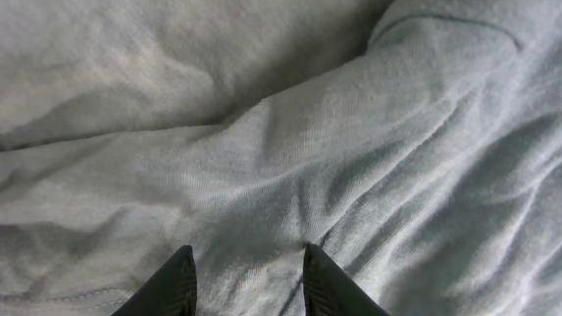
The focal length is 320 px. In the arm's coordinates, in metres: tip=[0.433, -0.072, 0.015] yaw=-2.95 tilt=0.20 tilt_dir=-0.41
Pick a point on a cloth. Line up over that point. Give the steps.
Cloth: pixel (171, 157)
Going straight down, the gripper lands at: (249, 261)
Offset right in the image ≈ -0.020 m
Offset up in the image ≈ 0.034 m
Image right, in the arm's axes = (cos(yaw), sin(yaw)) = (cos(-2.95), sin(-2.95)) = (-0.982, -0.190)
Image up, in the arm's axes = (-sin(yaw), cos(yaw)) = (0.190, -0.982)
Move = offset right × image right + offset up × image up = -0.020 × (-0.982, -0.190) + 0.034 × (0.190, -0.982) = (0.026, -0.030) m
New position = tip + move = (0.433, -0.072) + (0.026, -0.030) = (0.459, -0.102) m
Distance to move = √(0.026² + (-0.030)²) = 0.040 m
Lined up already (within 0.02 m)? 0.040 ≥ 0.02, so no
